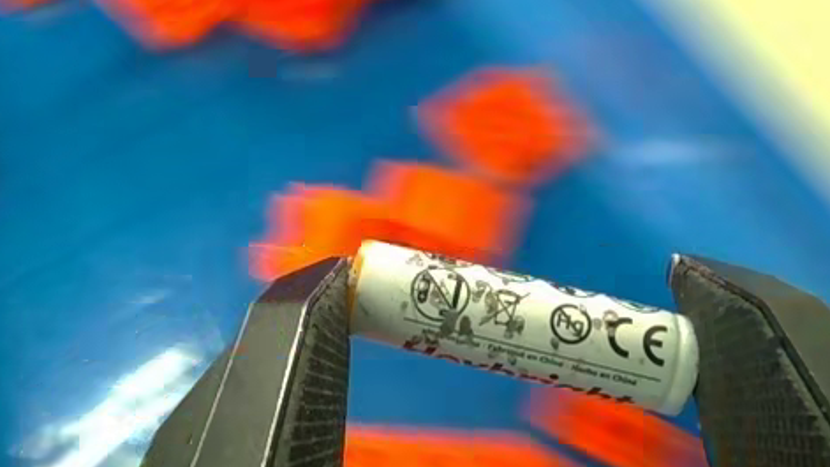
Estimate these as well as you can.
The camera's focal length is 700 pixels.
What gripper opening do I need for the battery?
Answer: 0.014 meters.
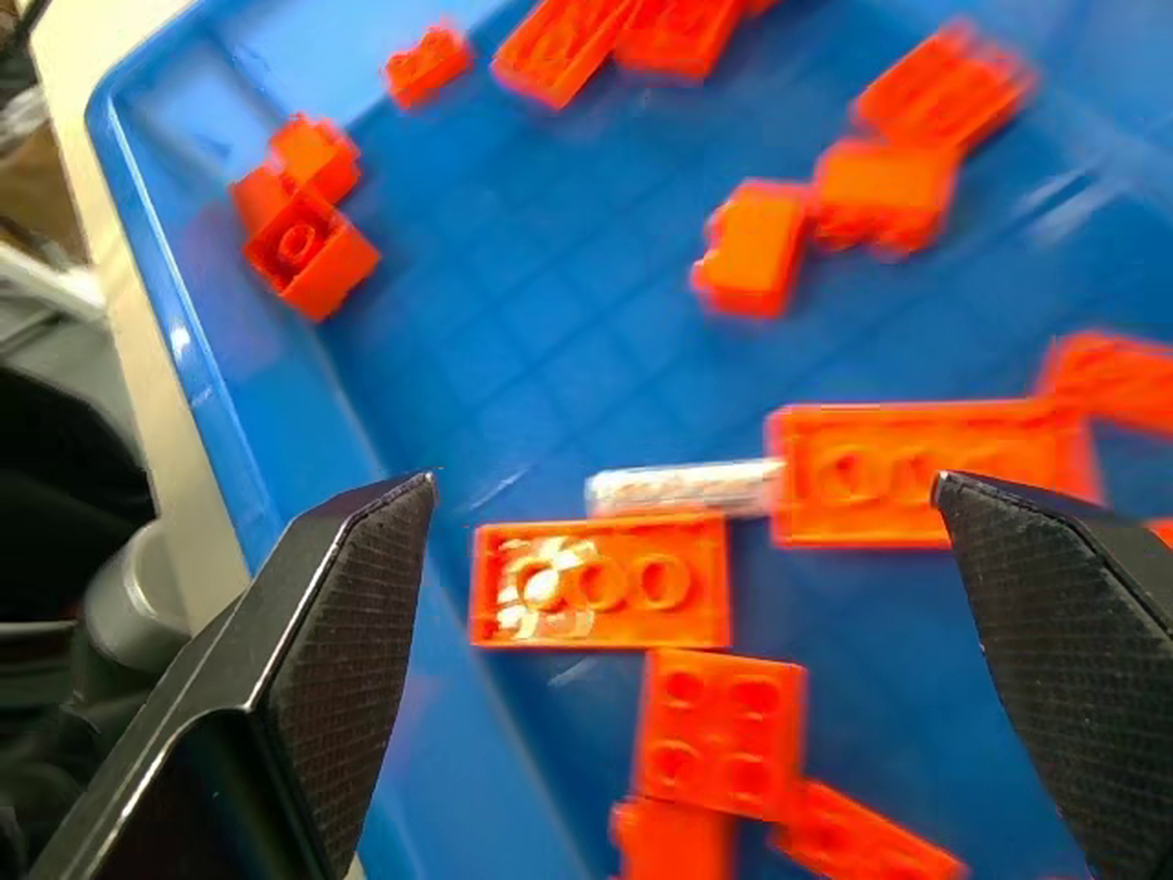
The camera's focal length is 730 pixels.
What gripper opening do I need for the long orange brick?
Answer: 0.030 meters.
